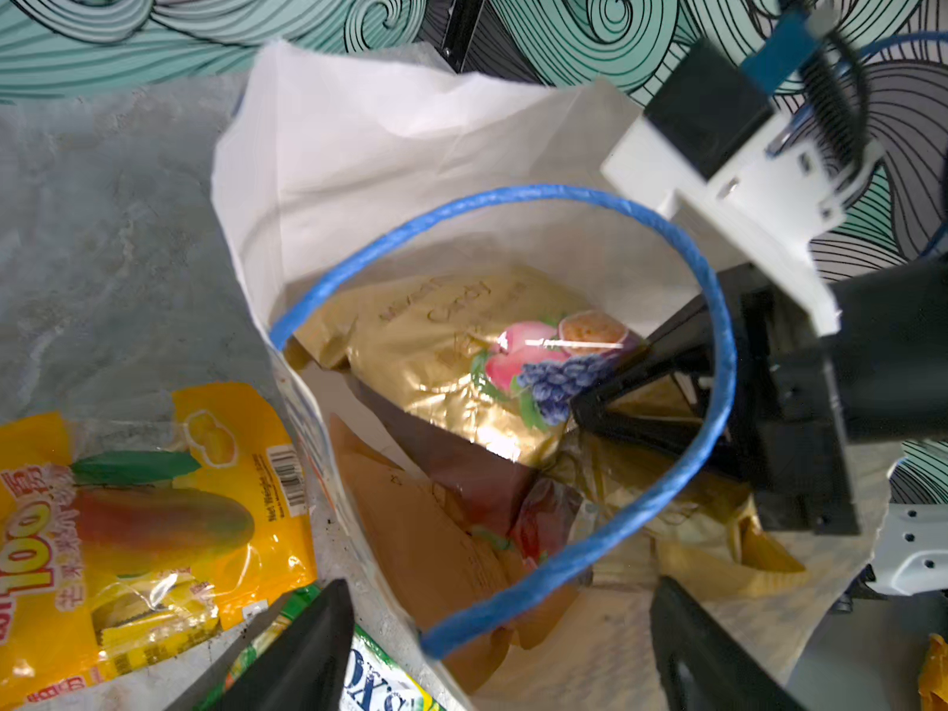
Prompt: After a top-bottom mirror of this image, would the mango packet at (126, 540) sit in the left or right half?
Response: left

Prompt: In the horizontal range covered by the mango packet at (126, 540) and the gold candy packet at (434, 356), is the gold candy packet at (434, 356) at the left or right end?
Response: right

